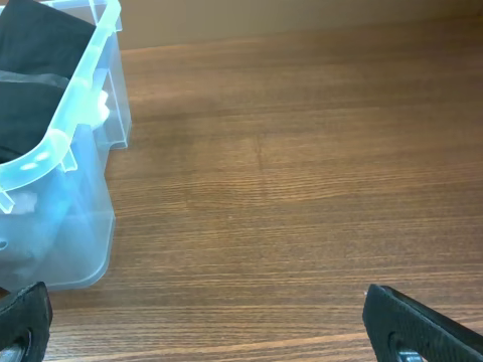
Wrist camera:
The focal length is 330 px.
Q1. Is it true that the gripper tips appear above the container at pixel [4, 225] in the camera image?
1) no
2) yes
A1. 1) no

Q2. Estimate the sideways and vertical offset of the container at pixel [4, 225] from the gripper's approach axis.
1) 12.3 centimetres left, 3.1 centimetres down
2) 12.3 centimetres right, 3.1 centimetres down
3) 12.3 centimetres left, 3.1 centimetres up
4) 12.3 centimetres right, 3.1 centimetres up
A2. 1) 12.3 centimetres left, 3.1 centimetres down

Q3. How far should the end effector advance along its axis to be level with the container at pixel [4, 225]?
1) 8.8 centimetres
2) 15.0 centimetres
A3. 1) 8.8 centimetres

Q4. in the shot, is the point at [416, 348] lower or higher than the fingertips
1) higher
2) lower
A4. 2) lower

